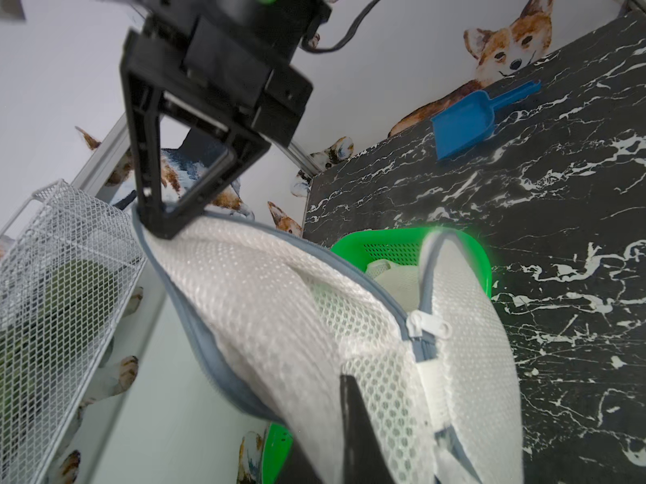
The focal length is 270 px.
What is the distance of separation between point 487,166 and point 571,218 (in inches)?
6.18

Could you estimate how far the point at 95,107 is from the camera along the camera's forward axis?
463mm

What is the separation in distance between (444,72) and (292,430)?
70.7 centimetres

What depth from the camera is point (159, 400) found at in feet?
1.43

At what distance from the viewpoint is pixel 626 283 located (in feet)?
0.94

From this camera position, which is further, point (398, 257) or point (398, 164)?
point (398, 164)

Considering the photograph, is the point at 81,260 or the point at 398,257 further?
the point at 398,257

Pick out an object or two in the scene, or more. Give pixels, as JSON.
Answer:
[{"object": "mesh", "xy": [293, 302]}]

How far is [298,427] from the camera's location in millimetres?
76

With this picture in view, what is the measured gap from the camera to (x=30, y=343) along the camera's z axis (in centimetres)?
27.0

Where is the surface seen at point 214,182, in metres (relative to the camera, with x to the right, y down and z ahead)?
(-0.053, -0.027, 0.135)

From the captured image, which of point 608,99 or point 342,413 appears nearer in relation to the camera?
point 342,413

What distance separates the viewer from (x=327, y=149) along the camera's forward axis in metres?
0.80

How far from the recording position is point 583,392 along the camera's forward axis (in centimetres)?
27.7

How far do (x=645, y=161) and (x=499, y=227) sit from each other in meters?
0.18

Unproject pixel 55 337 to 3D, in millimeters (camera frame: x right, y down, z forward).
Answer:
(-263, 88, 284)

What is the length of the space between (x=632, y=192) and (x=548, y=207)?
0.08m

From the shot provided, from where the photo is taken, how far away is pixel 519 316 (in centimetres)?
34.2
